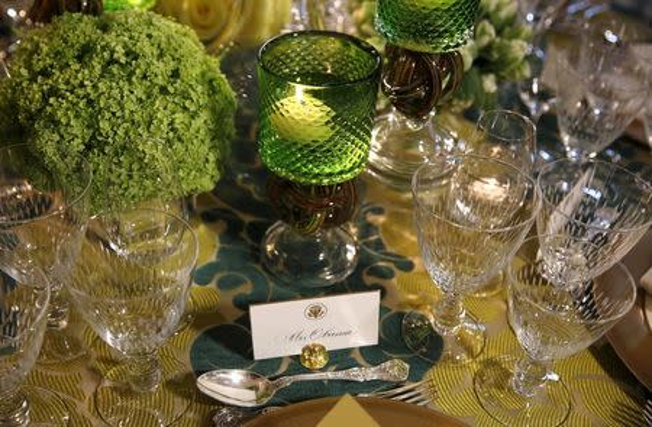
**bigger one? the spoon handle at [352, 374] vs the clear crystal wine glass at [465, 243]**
The clear crystal wine glass.

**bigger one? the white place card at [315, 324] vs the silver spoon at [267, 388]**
The silver spoon.

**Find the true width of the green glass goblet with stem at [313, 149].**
8.8 cm.

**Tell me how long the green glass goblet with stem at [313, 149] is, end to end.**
20.8 cm.

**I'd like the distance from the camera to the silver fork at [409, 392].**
84.6 cm.

